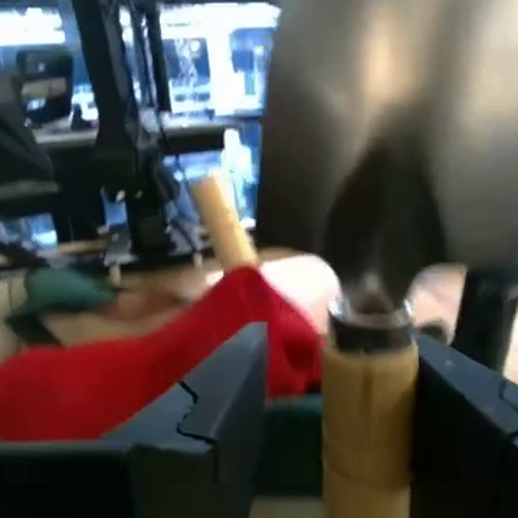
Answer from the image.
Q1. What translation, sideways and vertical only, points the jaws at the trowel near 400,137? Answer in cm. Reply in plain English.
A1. 0.6 cm to the right and 4.8 cm up in the gripper's frame.

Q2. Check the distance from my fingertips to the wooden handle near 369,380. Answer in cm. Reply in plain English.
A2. Estimated at 3.3 cm.

